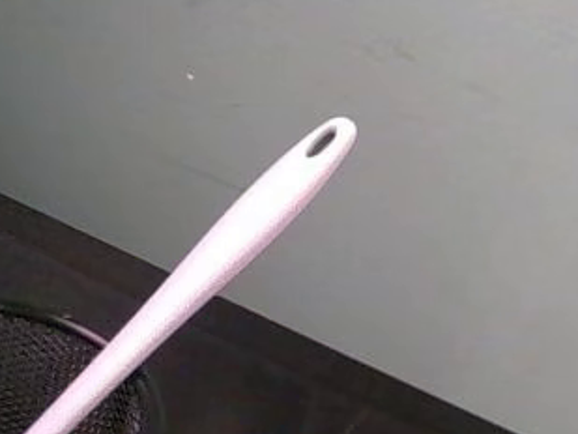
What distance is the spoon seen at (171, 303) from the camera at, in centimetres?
Around 19.3 cm
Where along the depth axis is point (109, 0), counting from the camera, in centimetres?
Around 76.3 cm
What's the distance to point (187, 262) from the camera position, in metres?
Around 0.198 m
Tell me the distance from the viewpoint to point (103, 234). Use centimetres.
Around 84.5 cm
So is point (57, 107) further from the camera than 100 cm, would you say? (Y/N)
N
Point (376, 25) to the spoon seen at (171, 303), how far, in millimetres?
Around 542 mm
